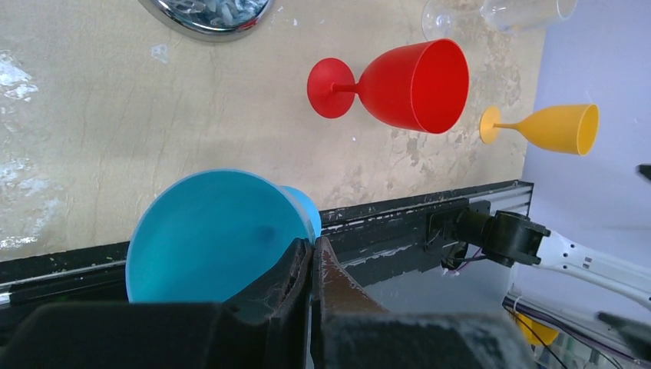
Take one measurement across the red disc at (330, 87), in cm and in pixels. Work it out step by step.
Actual size ~ 7.4 cm
Edge pixels: (330, 58), (330, 118)
Size in the image = 118 - 58 = 60 px
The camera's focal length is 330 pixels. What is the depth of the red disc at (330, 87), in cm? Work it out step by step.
Distance from the camera = focal length * actual size / size in the image = 330 * 7.4 / 60 = 40.7 cm
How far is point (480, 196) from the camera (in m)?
0.687
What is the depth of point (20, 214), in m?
0.271
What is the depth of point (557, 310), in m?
0.770
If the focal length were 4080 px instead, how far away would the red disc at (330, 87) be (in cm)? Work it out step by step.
Distance from the camera = focal length * actual size / size in the image = 4080 * 7.4 / 60 = 503.2 cm
